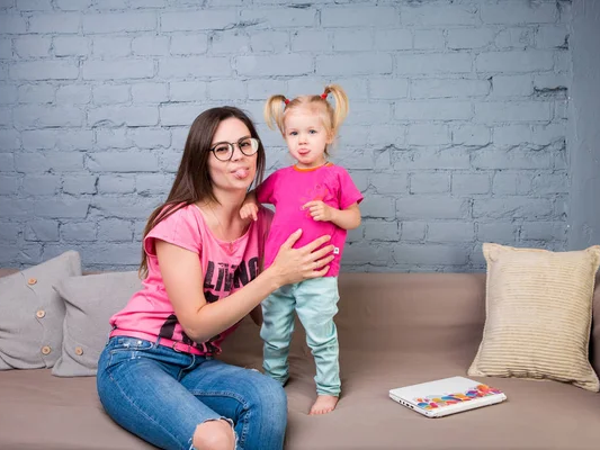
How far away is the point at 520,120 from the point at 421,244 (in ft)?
2.07

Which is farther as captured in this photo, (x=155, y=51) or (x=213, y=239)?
(x=155, y=51)

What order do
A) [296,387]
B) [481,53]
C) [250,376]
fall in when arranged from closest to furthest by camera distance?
[250,376], [296,387], [481,53]

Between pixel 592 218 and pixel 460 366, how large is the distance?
83 cm

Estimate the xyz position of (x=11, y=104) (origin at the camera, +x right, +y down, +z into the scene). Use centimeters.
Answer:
(-121, -51, 266)

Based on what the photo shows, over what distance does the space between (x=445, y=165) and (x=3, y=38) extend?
6.24 feet

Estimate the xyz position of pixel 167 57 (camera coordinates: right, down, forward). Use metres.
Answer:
(-0.54, -0.68, 2.59)

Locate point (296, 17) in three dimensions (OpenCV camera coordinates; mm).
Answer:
(-14, -832, 2545)

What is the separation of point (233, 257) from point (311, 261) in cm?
25

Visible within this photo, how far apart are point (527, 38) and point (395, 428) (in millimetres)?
1629

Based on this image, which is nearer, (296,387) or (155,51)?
(296,387)

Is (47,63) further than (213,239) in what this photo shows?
Yes

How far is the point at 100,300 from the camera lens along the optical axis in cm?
227

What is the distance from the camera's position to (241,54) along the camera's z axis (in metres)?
2.57

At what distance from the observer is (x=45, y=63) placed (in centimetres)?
264

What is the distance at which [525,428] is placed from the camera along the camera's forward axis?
1.75 meters

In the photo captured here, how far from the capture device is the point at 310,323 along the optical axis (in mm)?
1987

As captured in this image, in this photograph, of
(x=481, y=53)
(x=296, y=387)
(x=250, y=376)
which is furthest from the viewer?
(x=481, y=53)

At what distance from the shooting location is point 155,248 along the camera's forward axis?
6.17 ft

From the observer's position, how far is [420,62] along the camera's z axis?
2540mm

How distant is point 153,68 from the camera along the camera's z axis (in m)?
2.60

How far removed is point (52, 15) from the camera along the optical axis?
2617 millimetres

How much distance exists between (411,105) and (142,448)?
163cm
